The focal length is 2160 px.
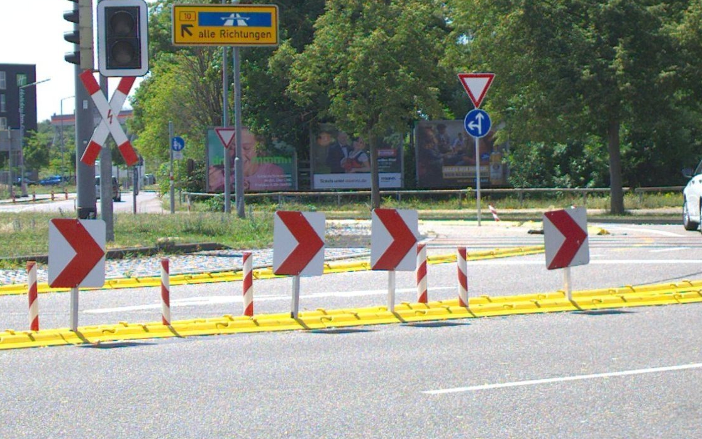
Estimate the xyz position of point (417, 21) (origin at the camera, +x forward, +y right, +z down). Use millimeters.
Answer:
(70963, 2204, -6485)

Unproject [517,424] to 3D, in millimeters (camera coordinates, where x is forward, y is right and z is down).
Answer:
(11590, 891, 1091)

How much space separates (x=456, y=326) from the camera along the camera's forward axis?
18.2 metres

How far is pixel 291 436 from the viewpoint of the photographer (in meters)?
11.2

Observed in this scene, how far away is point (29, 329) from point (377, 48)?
52.9 metres

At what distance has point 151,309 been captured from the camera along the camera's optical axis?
19.1m

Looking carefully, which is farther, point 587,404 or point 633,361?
point 633,361

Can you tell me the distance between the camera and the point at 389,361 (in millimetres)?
14720

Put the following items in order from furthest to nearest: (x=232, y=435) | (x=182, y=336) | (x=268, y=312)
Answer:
(x=268, y=312)
(x=182, y=336)
(x=232, y=435)

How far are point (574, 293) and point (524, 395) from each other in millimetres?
8242

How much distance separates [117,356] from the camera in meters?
15.1

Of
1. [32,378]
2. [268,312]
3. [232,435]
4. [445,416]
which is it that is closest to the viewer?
[232,435]

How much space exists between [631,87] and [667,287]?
129ft

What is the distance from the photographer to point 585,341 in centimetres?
1628

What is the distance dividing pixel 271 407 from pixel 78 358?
3671 millimetres

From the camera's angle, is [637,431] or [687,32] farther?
[687,32]

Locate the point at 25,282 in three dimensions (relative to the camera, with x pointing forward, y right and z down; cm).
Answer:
(2152, -325, 63)

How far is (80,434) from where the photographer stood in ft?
36.4

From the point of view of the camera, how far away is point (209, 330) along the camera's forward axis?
53.7ft

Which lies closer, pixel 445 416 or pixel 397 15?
pixel 445 416

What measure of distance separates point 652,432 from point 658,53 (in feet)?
165

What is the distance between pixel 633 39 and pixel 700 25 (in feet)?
6.78

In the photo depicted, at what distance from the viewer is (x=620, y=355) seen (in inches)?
599
